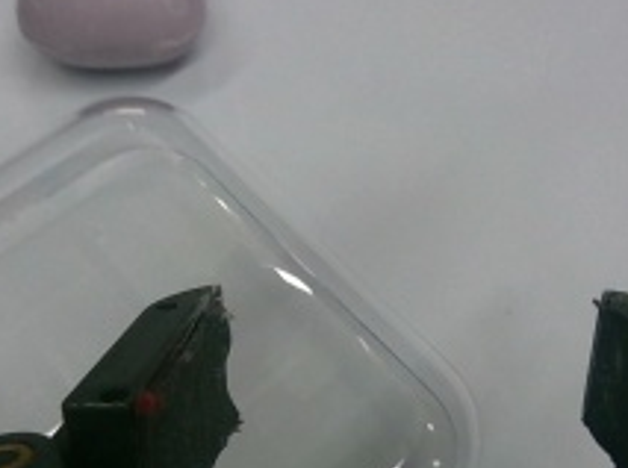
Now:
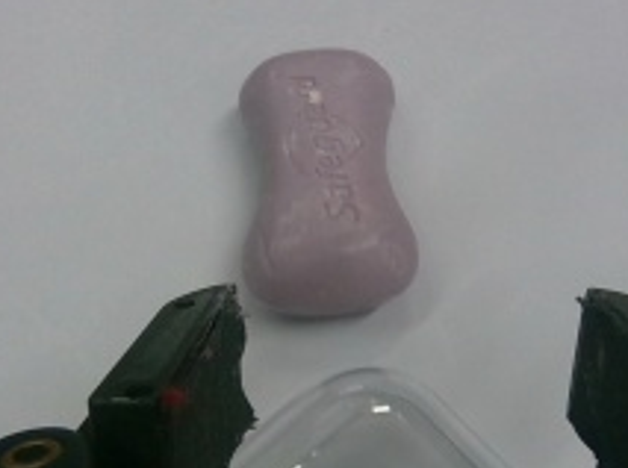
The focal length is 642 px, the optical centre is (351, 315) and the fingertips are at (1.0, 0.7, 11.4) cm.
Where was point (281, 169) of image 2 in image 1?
out of view
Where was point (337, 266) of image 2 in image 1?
[115, 5]
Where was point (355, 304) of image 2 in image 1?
[136, 52]
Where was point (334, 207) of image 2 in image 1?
out of view
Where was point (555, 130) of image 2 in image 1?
out of view
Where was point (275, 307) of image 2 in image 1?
[49, 50]
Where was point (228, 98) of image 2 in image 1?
out of view
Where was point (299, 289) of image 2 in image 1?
[70, 25]
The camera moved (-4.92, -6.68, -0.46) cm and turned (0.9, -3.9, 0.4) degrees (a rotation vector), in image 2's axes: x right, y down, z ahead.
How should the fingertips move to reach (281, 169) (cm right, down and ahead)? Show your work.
In image 1: out of view, so can't triangulate
Depth by eye ≈ 18.8 cm
Right of the camera = (x − centre x) × depth ÷ focal length = (281 − 351) × 18.8 ÷ 642 = -2.0 cm
Down from the camera = (y − centre y) × depth ÷ focal length = (169 − 315) × 18.8 ÷ 642 = -4.3 cm
Offset = (right, down, depth) − fingertips = (-2.0, -4.3, 18.8) − (1.0, 0.7, 11.4) = (-3.0, -5.0, 7.4) cm
Between the fingers? no
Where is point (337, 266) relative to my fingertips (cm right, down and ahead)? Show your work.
In image 1: (115, 5)
Lens distortion: small
Corrected for the turn = (115, 5) rotated by (-0.9, 3.9, -0.4) degrees = (163, 25)
Parallax in y = 25 − 266 = -241 px
Pixels from centre = 25 − 315 = -290 px
Depth = (focal length × move down − pixels from centre × move ahead) ÷ parallax = (642 × (-6.68) − (-290) × (-0.46)) ÷ (-241) = (-4288.56 − 133.4) ÷ (-241) = -4421.96 ÷ (-241) = 18.3 cm
Right of the camera = (x − centre x) × depth ÷ focal length = (337 − 351) × 18.3 ÷ 642 = -0.4 cm
Down from the camera = (y − centre y) × depth ÷ focal length = (266 − 315) × 18.3 ÷ 642 = -1.4 cm
Offset = (right, down, depth) − fingertips = (-0.4, -1.4, 18.3) − (1.0, 0.7, 11.4) = (-1.4, -2.1, 6.9) cm
Between the fingers? no
